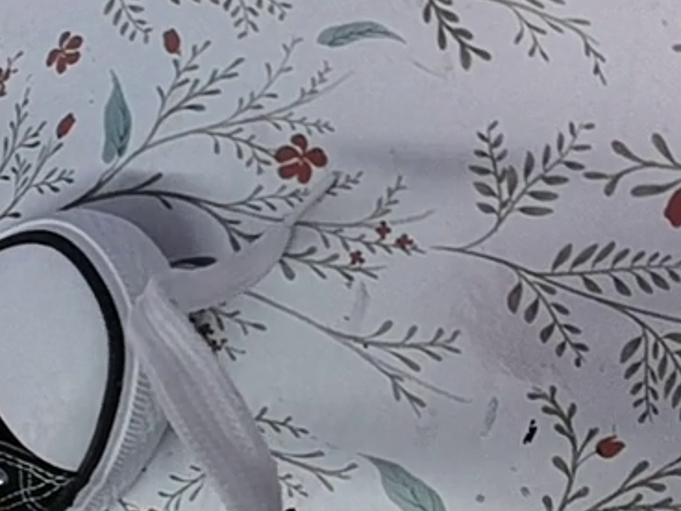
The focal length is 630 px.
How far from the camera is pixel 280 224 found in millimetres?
171

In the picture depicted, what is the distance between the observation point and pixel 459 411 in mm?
152

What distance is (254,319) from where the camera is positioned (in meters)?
0.172

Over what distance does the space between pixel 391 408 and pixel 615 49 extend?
10.8 centimetres

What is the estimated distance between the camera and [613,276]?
14.3 cm

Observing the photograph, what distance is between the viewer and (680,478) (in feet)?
0.437

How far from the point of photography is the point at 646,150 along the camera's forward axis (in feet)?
0.469

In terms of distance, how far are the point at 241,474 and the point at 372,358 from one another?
6.9 cm

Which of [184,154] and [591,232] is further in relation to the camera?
[184,154]

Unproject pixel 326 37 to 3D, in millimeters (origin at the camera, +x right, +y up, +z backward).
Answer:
(-3, 62, -172)

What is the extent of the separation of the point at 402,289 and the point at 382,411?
3.2 cm

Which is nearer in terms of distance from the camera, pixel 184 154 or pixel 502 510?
pixel 502 510

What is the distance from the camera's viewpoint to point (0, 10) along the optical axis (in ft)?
0.721

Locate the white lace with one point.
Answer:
(208, 430)

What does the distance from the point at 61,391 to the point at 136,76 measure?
0.341ft

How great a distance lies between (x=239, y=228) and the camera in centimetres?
17.5

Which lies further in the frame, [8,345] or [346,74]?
[346,74]

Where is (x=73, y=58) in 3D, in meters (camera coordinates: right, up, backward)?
(-0.094, 0.070, -0.202)
